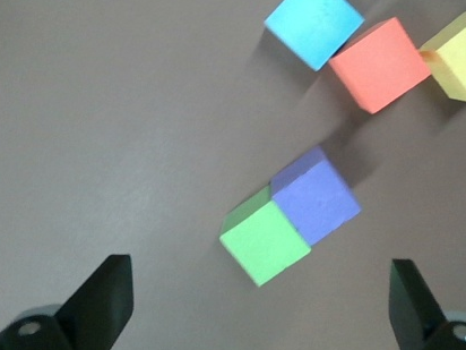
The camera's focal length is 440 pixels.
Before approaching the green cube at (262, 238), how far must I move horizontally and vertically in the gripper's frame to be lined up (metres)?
Left 0.014 metres / down 0.067 metres.
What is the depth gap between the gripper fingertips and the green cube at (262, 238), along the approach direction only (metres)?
0.224 metres.
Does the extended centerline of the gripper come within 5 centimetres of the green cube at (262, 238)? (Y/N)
N.
